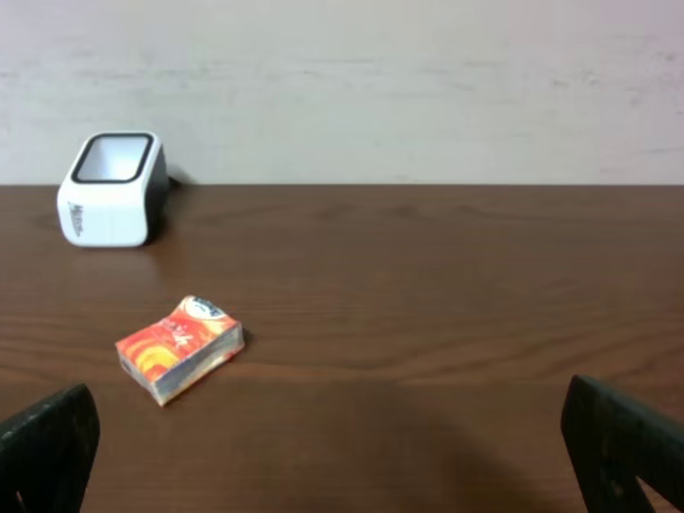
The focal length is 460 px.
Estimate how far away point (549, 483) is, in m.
0.250
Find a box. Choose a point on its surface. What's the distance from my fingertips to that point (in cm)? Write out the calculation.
Where the fingertips would meet: at (321, 424), depth ≈ 9.5 cm
Box: at (178, 348), depth ≈ 30.2 cm
Ahead = object depth − fingertip depth = 30.2 − 9.5 = 20.7 cm
Right of the fingertips ≈ -9.4 cm
Down from the fingertips ≈ 2.7 cm
Total distance = √(ahead² + right² + down²) = √(20.7² + (-9.4)² + 2.7²) = 22.9 cm
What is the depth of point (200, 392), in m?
0.307
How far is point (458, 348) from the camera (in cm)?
34.0
